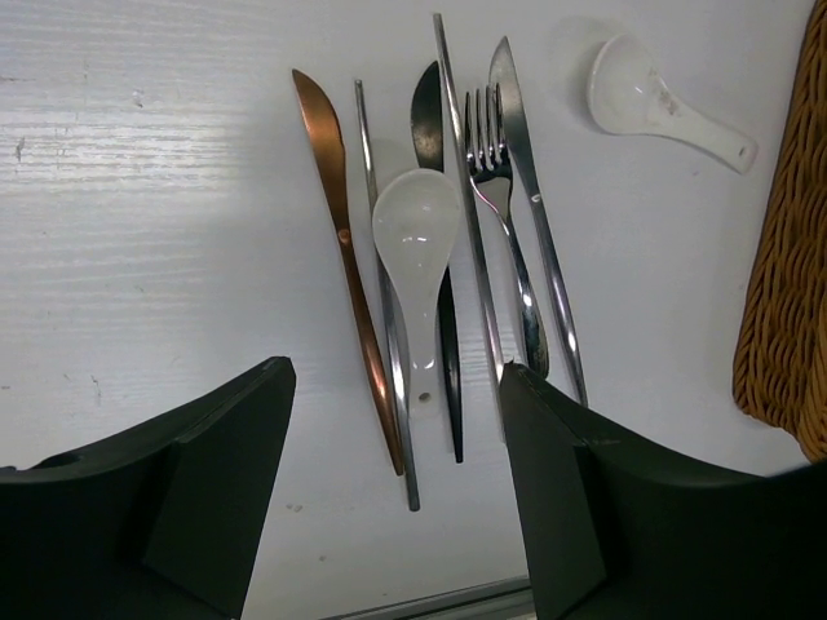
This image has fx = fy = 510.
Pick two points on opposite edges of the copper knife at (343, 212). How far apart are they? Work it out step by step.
Physical span ≈ 18.2 cm
Edges: (310, 79), (399, 432)
Apparent span = √((399 − 310)² + (432 − 79)²) = 364 px
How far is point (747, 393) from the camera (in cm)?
33.4
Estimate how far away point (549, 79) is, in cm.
25.1
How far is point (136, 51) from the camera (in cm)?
20.2
